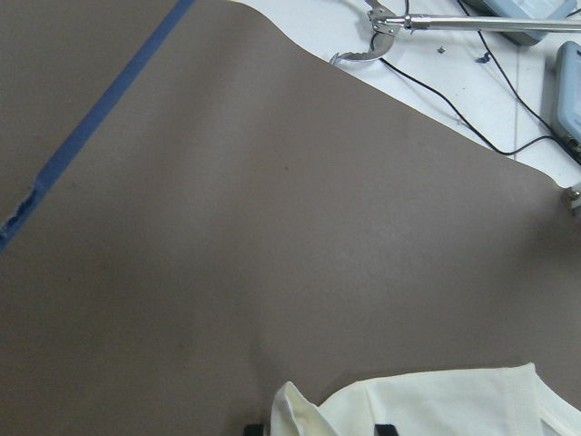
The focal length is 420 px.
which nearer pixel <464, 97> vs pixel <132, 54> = pixel <132, 54>
